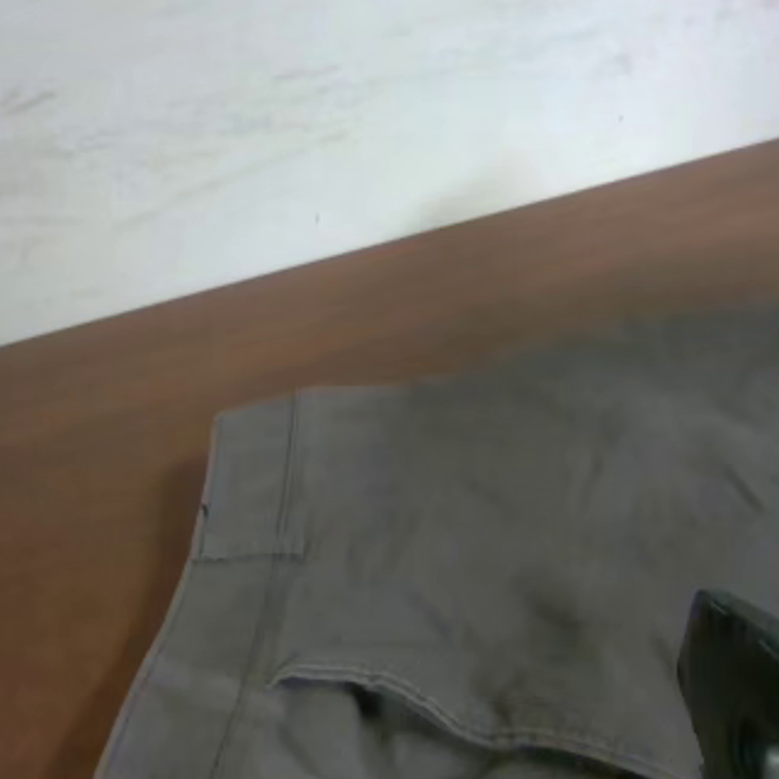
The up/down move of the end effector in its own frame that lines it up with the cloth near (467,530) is 15.0 cm down.
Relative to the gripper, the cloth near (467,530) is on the right.
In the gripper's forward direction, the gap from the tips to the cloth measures 20.9 cm.
